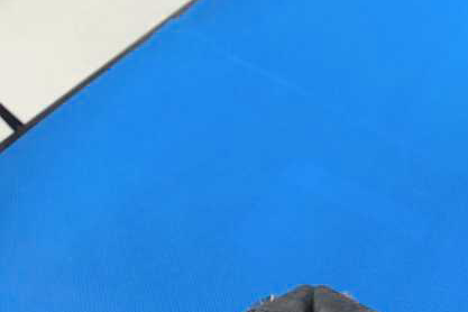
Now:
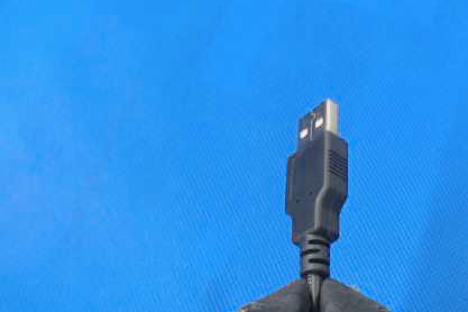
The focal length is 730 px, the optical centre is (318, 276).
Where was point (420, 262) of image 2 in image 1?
out of view
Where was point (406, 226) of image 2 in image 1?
out of view
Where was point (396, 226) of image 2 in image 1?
out of view
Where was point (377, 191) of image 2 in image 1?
out of view
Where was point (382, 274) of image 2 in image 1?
out of view
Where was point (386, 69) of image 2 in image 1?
[381, 264]
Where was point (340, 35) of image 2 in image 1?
[348, 232]
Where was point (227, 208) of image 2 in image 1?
out of view
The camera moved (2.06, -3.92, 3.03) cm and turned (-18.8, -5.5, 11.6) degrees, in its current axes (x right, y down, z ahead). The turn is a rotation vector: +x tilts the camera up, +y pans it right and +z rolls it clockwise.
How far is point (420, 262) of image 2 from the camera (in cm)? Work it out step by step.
Match in image 1: out of view, so can't triangulate
Depth by eye ≈ 23.4 cm
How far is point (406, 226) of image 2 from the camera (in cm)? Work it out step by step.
Match in image 1: out of view, so can't triangulate
Depth by eye ≈ 23.9 cm
